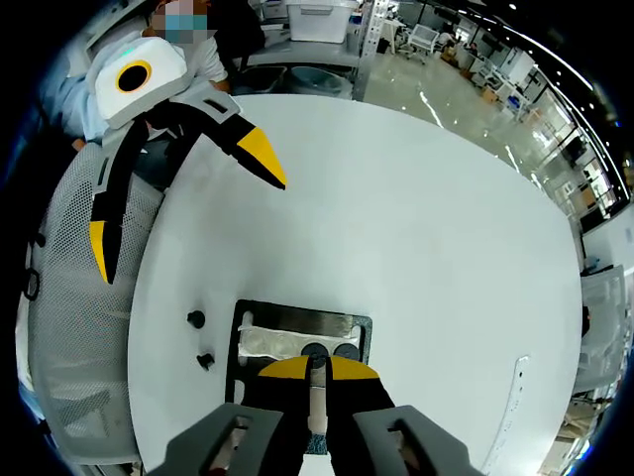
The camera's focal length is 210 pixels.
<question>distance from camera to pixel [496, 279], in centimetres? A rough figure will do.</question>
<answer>Somewhere near 23cm.</answer>
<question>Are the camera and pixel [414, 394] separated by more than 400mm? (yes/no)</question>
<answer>No.</answer>
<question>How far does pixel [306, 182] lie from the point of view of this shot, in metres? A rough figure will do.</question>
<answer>Maybe 0.25m.</answer>
